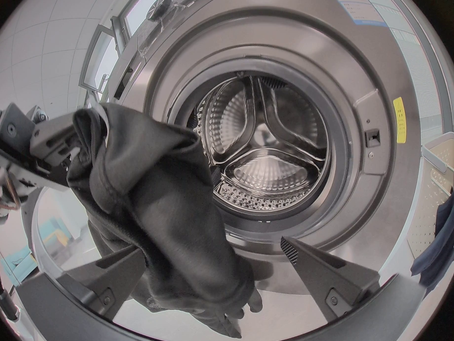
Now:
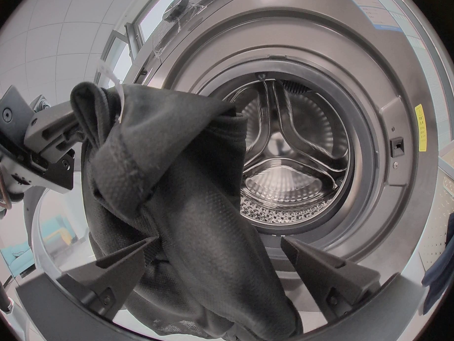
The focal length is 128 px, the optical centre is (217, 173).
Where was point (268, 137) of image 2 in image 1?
[253, 128]
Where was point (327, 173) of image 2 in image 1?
[312, 163]
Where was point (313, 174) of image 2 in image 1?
[299, 163]
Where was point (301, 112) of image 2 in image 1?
[288, 103]
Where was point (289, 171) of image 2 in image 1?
[276, 160]
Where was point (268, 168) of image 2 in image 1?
[255, 158]
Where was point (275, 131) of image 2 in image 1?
[261, 122]
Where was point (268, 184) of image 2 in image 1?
[256, 174]
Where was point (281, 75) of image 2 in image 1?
[258, 73]
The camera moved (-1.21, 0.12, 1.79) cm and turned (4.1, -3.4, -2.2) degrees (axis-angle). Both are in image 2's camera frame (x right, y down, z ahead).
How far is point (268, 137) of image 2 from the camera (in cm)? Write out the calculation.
Same point in image 1: (253, 128)
Lens distortion: small
Corrected for the turn = (253, 128) rotated by (-4.1, 3.4, 2.2) degrees = (262, 139)
Shift in x = 262 - 268 = -6 px, too small to triangulate
Estimated depth ~ 39.7 cm
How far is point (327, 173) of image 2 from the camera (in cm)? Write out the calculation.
Same point in image 1: (312, 163)
Lens distortion: too large to triangulate
Estimated depth ~ 34.6 cm
